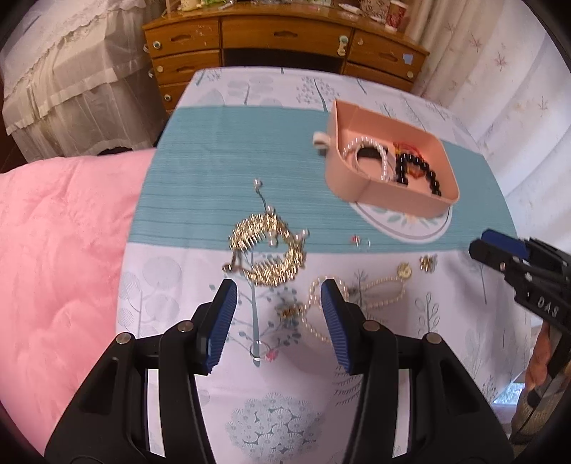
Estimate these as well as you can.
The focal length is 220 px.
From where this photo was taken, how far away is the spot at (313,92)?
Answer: 33.7 centimeters
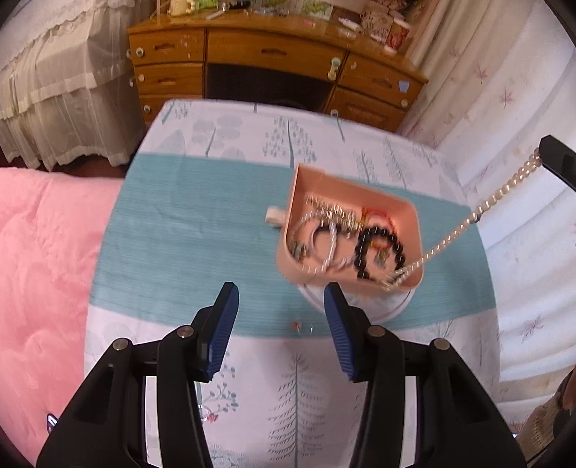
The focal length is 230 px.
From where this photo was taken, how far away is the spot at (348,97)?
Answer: 77.1 centimeters
